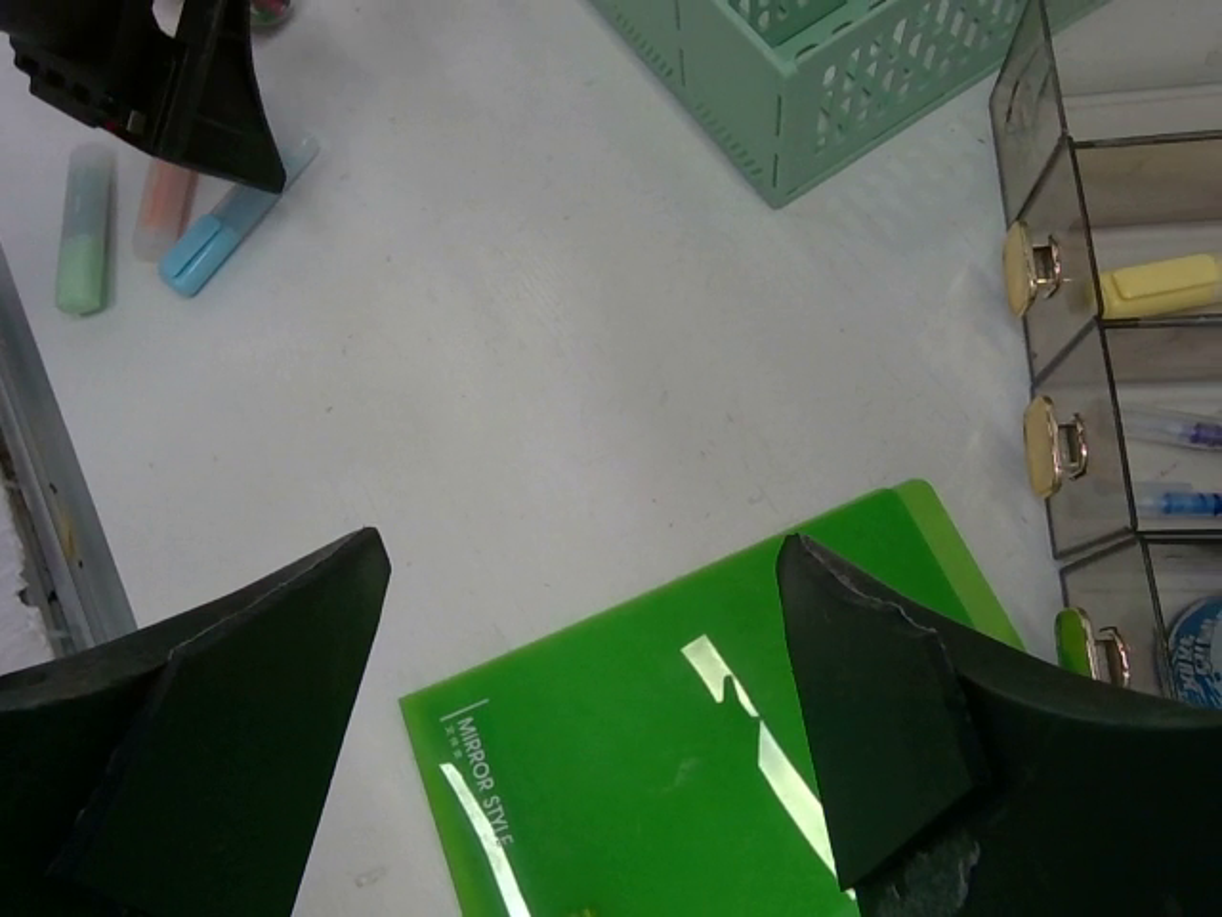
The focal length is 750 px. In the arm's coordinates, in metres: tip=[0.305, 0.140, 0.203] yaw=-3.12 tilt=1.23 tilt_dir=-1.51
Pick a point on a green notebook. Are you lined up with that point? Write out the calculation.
Green notebook: pixel (617, 768)
Going straight down, the gripper lands at: (654, 651)
Gap right in the image ~ -0.016 m
Gap up in the image ~ -0.047 m
Image right, in the arm's axes = (cos(yaw), sin(yaw)) = (cos(-3.12), sin(-3.12)) = (-1.000, -0.022)
Image up, in the arm's axes = (-sin(yaw), cos(yaw)) = (0.022, -1.000)
Move = gap right * image right + gap up * image up = -0.016 * (-1.000, -0.022) + (-0.047) * (0.022, -1.000) = (0.015, 0.047) m
Target = tip + move = (0.305, 0.140) + (0.015, 0.047) = (0.320, 0.187) m
Distance to move = sqrt(0.015**2 + 0.047**2) = 0.049 m
Lined up (within 0.02 m)? 0.049 >= 0.02, so no
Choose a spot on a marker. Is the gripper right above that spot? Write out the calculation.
Marker: pixel (214, 237)
Going straight down, the gripper lands at: (654, 651)
Gap right in the image ~ -0.241 m
Gap up in the image ~ 0.226 m
Image right, in the arm's axes = (cos(yaw), sin(yaw)) = (cos(-3.12), sin(-3.12)) = (-1.000, -0.022)
Image up, in the arm's axes = (-sin(yaw), cos(yaw)) = (0.022, -1.000)
Move = gap right * image right + gap up * image up = -0.241 * (-1.000, -0.022) + 0.226 * (0.022, -1.000) = (0.246, -0.221) m
Target = tip + move = (0.305, 0.140) + (0.246, -0.221) = (0.551, -0.081) m
Distance to move = sqrt(0.246**2 + (-0.221)**2) = 0.331 m
Lined up (within 0.02 m)? 0.331 >= 0.02, so no
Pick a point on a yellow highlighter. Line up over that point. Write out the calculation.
Yellow highlighter: pixel (1177, 285)
Going straight down, the gripper lands at: (654, 651)
Gap right in the image ~ 0.226 m
Gap up in the image ~ 0.144 m
Image right, in the arm's axes = (cos(yaw), sin(yaw)) = (cos(-3.12), sin(-3.12)) = (-1.000, -0.022)
Image up, in the arm's axes = (-sin(yaw), cos(yaw)) = (0.022, -1.000)
Move = gap right * image right + gap up * image up = 0.226 * (-1.000, -0.022) + 0.144 * (0.022, -1.000) = (-0.223, -0.149) m
Target = tip + move = (0.305, 0.140) + (-0.223, -0.149) = (0.082, -0.009) m
Distance to move = sqrt((-0.223)**2 + (-0.149)**2) = 0.268 m
Already lined up (within 0.02 m)? 0.268 >= 0.02, so no
